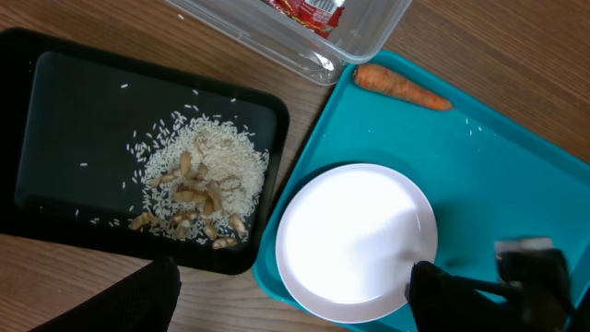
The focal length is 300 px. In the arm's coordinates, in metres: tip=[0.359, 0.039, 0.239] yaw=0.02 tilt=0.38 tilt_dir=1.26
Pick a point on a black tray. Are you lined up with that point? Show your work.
Black tray: pixel (64, 100)
Where the gripper would land: (267, 177)
Offset right in the picture ≈ -0.205 m
Offset up in the picture ≈ 0.079 m
Picture right, in the arm's axes = (cos(yaw), sin(yaw)) = (cos(0.02), sin(0.02)) = (1.000, 0.020)
Picture up, in the arm's axes = (-sin(yaw), cos(yaw)) = (-0.020, 1.000)
Move = offset right × picture right + offset up × picture up = -0.205 × (1.000, 0.020) + 0.079 × (-0.020, 1.000) = (-0.207, 0.075) m
Target = tip + move = (0.359, 0.039) + (-0.207, 0.075) = (0.152, 0.114) m
Distance to move = √((-0.207)² + 0.075²) = 0.220 m
Lined up (within 0.02 m)? 0.220 ≥ 0.02, so no
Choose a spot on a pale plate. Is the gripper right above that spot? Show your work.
Pale plate: pixel (357, 227)
Where the gripper would land: (267, 177)
Offset right in the picture ≈ 0.104 m
Offset up in the picture ≈ -0.059 m
Picture right, in the arm's axes = (cos(yaw), sin(yaw)) = (cos(0.02), sin(0.02)) = (1.000, 0.020)
Picture up, in the arm's axes = (-sin(yaw), cos(yaw)) = (-0.020, 1.000)
Move = offset right × picture right + offset up × picture up = 0.104 × (1.000, 0.020) + (-0.059) × (-0.020, 1.000) = (0.105, -0.057) m
Target = tip + move = (0.359, 0.039) + (0.105, -0.057) = (0.464, -0.018) m
Distance to move = √(0.105² + (-0.057)²) = 0.119 m
Lined up (within 0.02 m)? 0.119 ≥ 0.02, so no
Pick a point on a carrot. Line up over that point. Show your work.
Carrot: pixel (375, 78)
Where the gripper would land: (267, 177)
Offset right in the picture ≈ 0.110 m
Offset up in the picture ≈ 0.105 m
Picture right, in the arm's axes = (cos(yaw), sin(yaw)) = (cos(0.02), sin(0.02)) = (1.000, 0.020)
Picture up, in the arm's axes = (-sin(yaw), cos(yaw)) = (-0.020, 1.000)
Move = offset right × picture right + offset up × picture up = 0.110 × (1.000, 0.020) + 0.105 × (-0.020, 1.000) = (0.108, 0.107) m
Target = tip + move = (0.359, 0.039) + (0.108, 0.107) = (0.467, 0.146) m
Distance to move = √(0.108² + 0.107²) = 0.152 m
Lined up to begin with (within 0.02 m)? 0.152 ≥ 0.02, so no
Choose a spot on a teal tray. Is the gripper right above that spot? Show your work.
Teal tray: pixel (504, 184)
Where the gripper would land: (267, 177)
Offset right in the picture ≈ 0.293 m
Offset up in the picture ≈ -0.012 m
Picture right, in the arm's axes = (cos(yaw), sin(yaw)) = (cos(0.02), sin(0.02)) = (1.000, 0.020)
Picture up, in the arm's axes = (-sin(yaw), cos(yaw)) = (-0.020, 1.000)
Move = offset right × picture right + offset up × picture up = 0.293 × (1.000, 0.020) + (-0.012) × (-0.020, 1.000) = (0.293, -0.006) m
Target = tip + move = (0.359, 0.039) + (0.293, -0.006) = (0.652, 0.033) m
Distance to move = √(0.293² + (-0.006)²) = 0.293 m
Lined up (within 0.02 m)? 0.293 ≥ 0.02, so no
